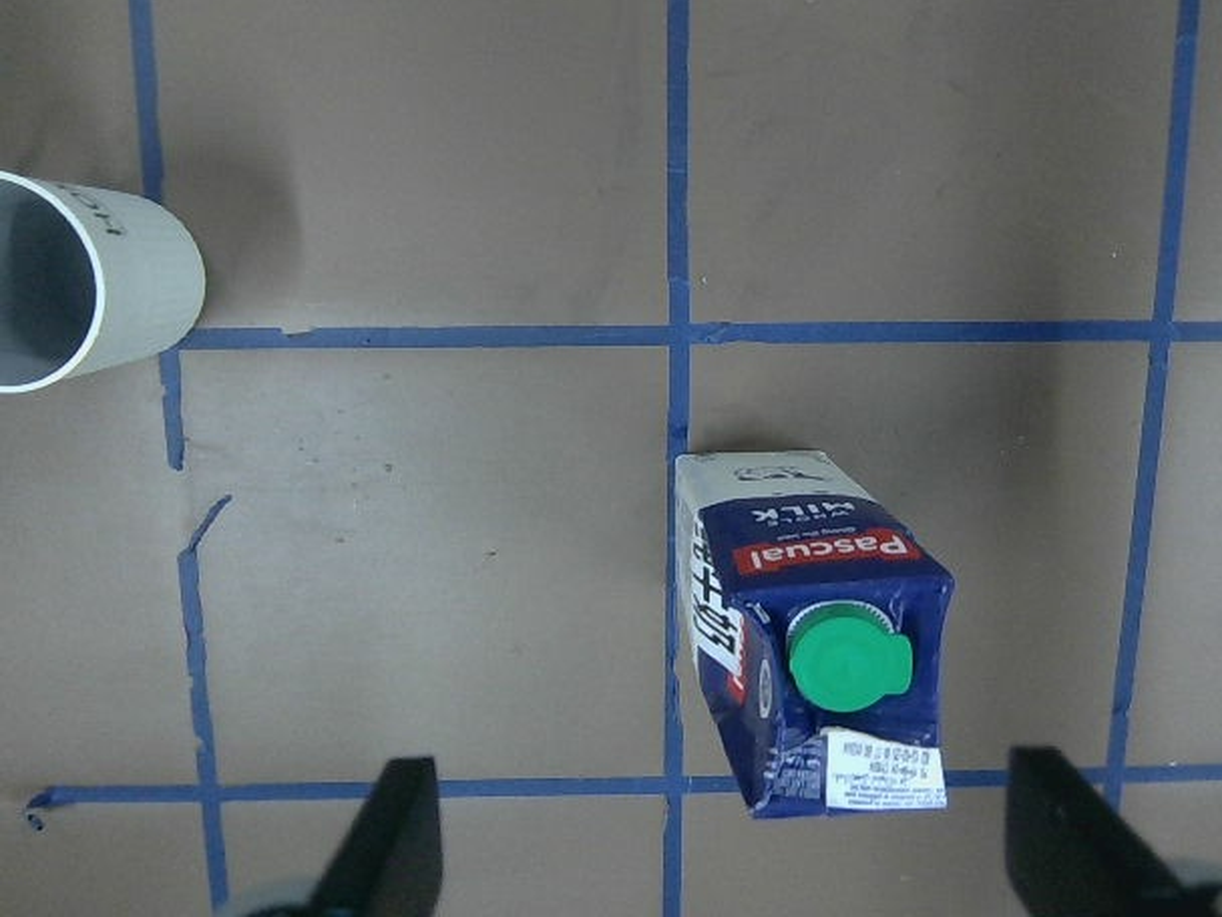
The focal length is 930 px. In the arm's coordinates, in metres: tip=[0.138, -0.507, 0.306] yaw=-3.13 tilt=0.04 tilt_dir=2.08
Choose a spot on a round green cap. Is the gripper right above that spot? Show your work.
Round green cap: at (851, 660)
Going straight down, the gripper lands at: (662, 473)
Offset right in the image ≈ 0.050 m
Offset up in the image ≈ -0.025 m
Image right, in the arm's axes = (cos(yaw), sin(yaw)) = (cos(-3.13), sin(-3.13)) = (-1.000, -0.012)
Image up, in the arm's axes = (-sin(yaw), cos(yaw)) = (0.012, -1.000)
Move = offset right × image right + offset up × image up = 0.050 × (-1.000, -0.012) + (-0.025) × (0.012, -1.000) = (-0.050, 0.024) m
New position = tip + move = (0.138, -0.507) + (-0.050, 0.024) = (0.088, -0.483) m
Distance to move = √((-0.050)² + 0.024²) = 0.055 m
Lined up (within 0.02 m)? 0.055 ≥ 0.02, so no
